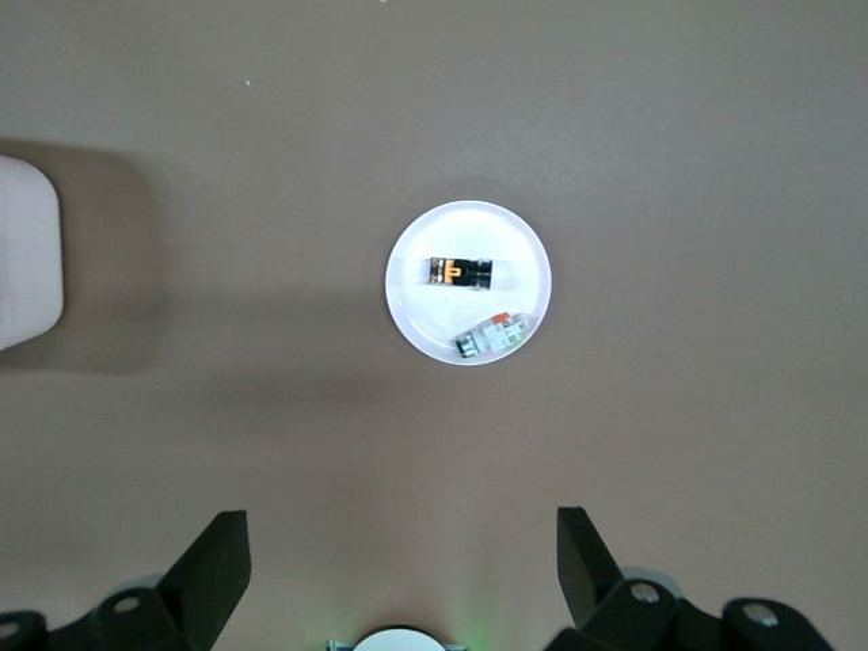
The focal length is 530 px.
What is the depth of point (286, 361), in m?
0.620
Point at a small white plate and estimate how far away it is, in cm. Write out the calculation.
Location: (422, 305)
Endpoints: (385, 283), (551, 283)
Apparent span = 551 - 385 = 166 px
True span ≈ 18.6 cm
Distance = focal length × true span / apparent span = 530 × 18.6 / 166 = 59.4 cm
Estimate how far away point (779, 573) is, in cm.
67.8
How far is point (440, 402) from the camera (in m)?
0.631
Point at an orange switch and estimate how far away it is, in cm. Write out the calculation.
Location: (460, 271)
Endpoints: (430, 271), (490, 275)
Apparent span = √((490 - 430)² + (275 - 271)²) = 60 px
True span ≈ 6.5 cm
Distance = focal length × true span / apparent span = 530 × 6.5 / 60 = 57.4 cm
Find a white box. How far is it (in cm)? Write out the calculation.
Location: (27, 250)
Endpoints: (32, 166), (32, 338)
Apparent span = 338 - 166 = 172 px
True span ≈ 18.4 cm
Distance = focal length × true span / apparent span = 530 × 18.4 / 172 = 56.7 cm
